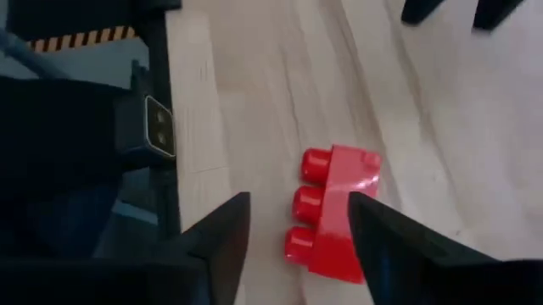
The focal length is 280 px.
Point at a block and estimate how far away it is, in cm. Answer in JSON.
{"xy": [334, 211], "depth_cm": 20.0}
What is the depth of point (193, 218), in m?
0.23
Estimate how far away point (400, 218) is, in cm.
8.0
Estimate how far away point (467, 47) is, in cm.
26.3
